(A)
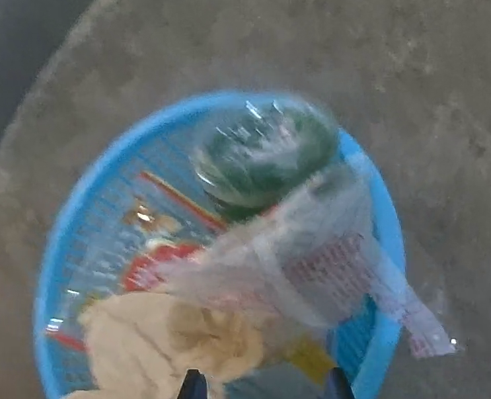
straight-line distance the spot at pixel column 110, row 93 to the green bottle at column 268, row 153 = 25 in.
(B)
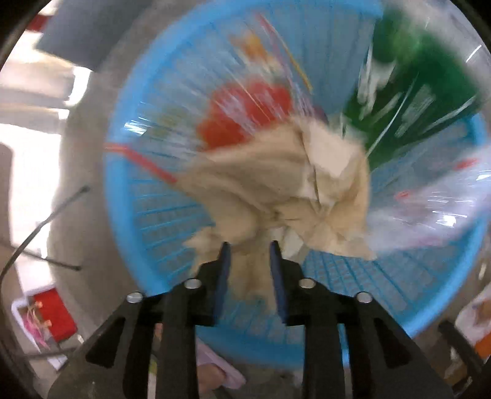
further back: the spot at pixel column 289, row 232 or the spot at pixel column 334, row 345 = The spot at pixel column 289, row 232.
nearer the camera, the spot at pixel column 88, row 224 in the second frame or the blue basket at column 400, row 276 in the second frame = The blue basket at column 400, row 276 in the second frame.
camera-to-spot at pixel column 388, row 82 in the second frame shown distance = 3 in.
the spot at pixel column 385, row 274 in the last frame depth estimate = 4 in.
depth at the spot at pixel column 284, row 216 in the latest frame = 5 in.
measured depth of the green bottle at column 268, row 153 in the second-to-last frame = 8 in.
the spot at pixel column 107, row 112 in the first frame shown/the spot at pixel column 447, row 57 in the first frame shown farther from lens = The spot at pixel column 107, row 112 in the first frame shown.
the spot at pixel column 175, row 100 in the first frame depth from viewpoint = 26 in.
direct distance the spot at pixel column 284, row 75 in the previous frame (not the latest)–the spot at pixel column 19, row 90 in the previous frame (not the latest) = 29 in.
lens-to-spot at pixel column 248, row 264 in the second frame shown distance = 5 in.
